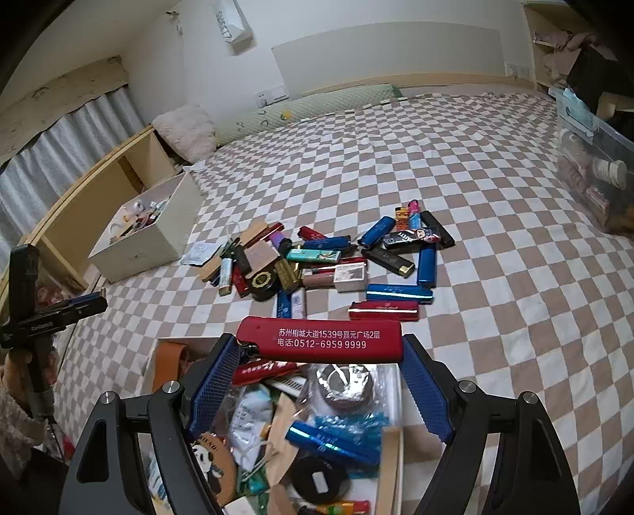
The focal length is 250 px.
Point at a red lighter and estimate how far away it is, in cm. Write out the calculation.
Pixel: (272, 338)
Endpoints: (318, 362), (320, 320)
Size in the image = sqrt((320 - 318)**2 + (362 - 320)**2) = 42 px
Physical size ~ 2.0 cm
Distance = focal length * physical size / size in the image = 250 * 2.0 / 42 = 11.9 cm
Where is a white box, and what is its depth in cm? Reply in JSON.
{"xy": [159, 244], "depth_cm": 47.4}
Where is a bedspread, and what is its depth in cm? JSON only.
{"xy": [434, 144], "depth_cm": 50.3}
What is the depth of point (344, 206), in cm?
43.6
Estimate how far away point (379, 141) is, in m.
0.59
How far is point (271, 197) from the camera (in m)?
0.55
